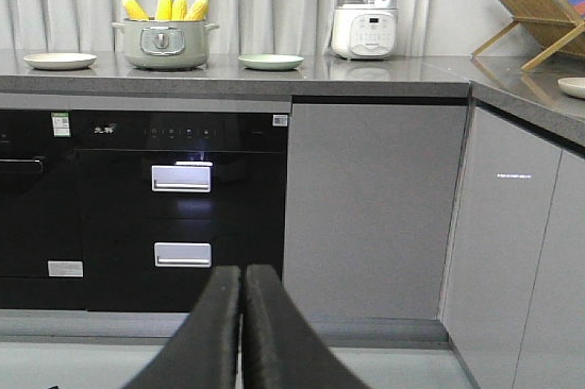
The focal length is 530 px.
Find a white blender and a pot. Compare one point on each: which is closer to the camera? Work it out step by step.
White blender: pixel (366, 3), depth ≈ 176.6 cm
Pot: pixel (164, 44), depth ≈ 142.1 cm
Compare the depths: 142.1 < 176.6
Answer: pot
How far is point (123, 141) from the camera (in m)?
1.43
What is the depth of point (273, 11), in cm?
191.5
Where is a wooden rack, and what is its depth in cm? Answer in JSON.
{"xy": [532, 3], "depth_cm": 157.6}
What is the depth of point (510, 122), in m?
1.17
